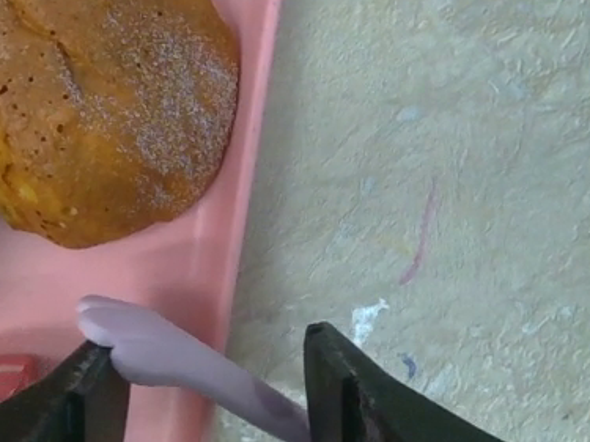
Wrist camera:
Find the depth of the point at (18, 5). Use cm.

Maybe 12.3 centimeters.

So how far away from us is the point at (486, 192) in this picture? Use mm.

Maybe 174 millimeters.

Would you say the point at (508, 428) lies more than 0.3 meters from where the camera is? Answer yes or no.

No.

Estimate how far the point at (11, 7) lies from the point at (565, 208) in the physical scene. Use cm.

Around 13.7 centimeters.

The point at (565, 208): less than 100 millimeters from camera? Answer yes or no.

No.

